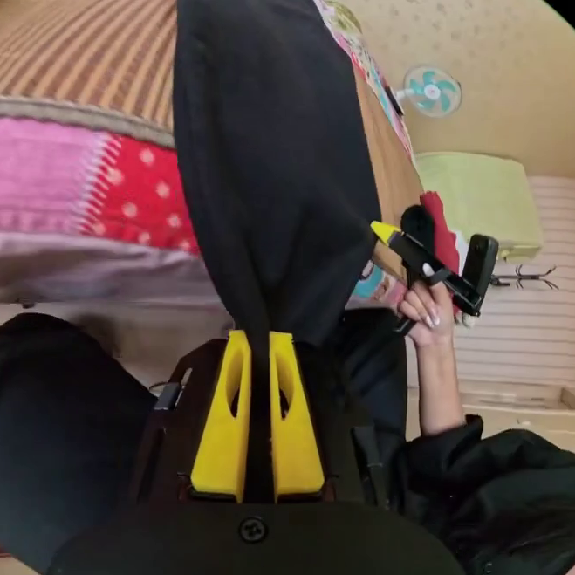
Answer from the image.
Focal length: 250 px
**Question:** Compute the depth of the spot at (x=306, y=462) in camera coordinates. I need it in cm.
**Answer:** From where the picture was taken, the spot at (x=306, y=462) is about 5.9 cm away.

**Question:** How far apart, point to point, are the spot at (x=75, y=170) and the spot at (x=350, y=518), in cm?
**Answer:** The distance of the spot at (x=75, y=170) from the spot at (x=350, y=518) is about 18.6 cm.

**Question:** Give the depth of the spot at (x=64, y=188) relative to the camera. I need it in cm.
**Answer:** The distance between the camera and the spot at (x=64, y=188) comes out to 9.7 cm.

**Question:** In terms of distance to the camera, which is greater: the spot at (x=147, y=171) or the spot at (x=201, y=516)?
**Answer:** Of the pair the spot at (x=147, y=171) and the spot at (x=201, y=516), the one farther out is the spot at (x=147, y=171).

